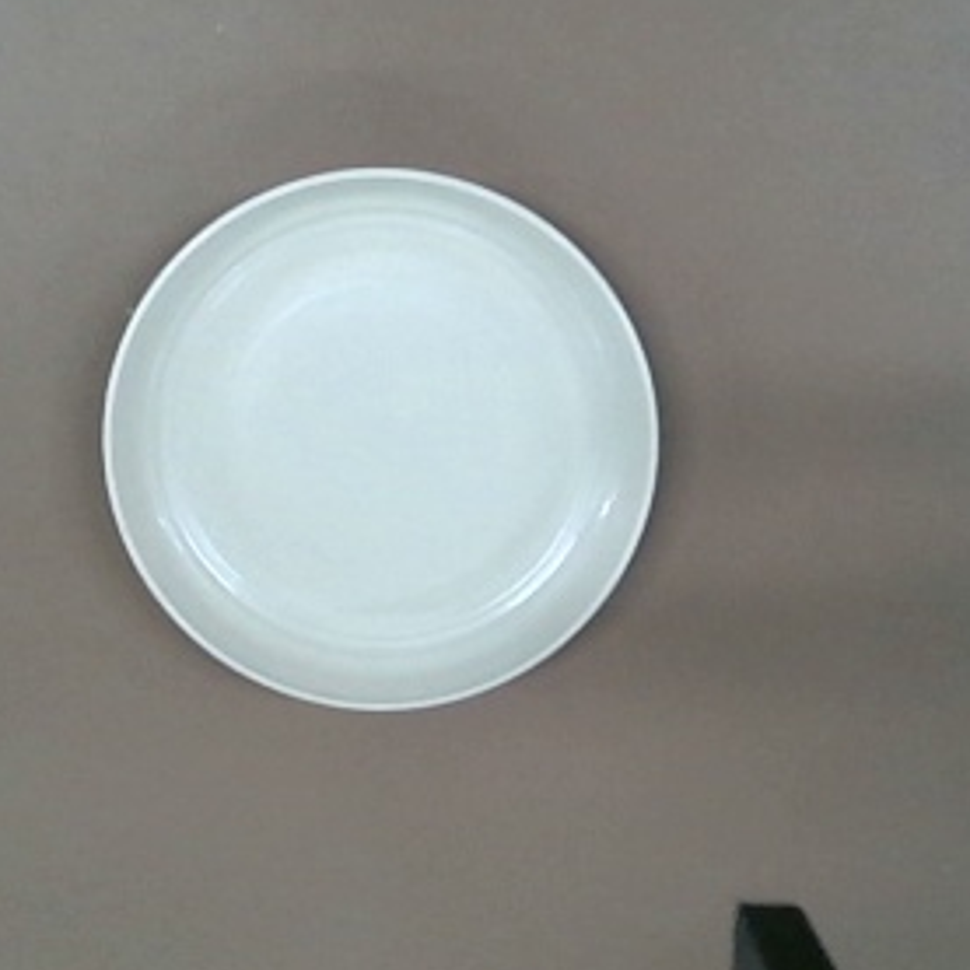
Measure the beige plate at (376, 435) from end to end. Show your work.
True size ≈ 20.0 cm
Edge pixels: (103, 439), (660, 439)
Size in the image = 660 - 103 = 557 px
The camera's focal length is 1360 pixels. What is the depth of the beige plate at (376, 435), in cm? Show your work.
Depth = focal length × true size / size in the image = 1360 × 20.0 / 557 = 48.8 cm
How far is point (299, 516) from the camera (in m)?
0.511
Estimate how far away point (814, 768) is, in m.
0.538
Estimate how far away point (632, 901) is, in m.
0.549
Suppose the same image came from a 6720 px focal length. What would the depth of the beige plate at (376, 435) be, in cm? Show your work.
Depth = focal length × true size / size in the image = 6720 × 20.0 / 557 = 241.3 cm
